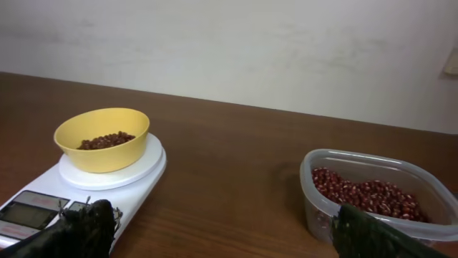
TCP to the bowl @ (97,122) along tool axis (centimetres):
26
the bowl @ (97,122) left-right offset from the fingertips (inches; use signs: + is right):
-8
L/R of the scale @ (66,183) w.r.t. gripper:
left
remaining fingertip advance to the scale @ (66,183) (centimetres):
17
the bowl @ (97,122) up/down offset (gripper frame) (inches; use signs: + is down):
3
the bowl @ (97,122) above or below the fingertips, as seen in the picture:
above
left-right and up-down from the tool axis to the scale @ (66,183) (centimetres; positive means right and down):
[-22, 12]
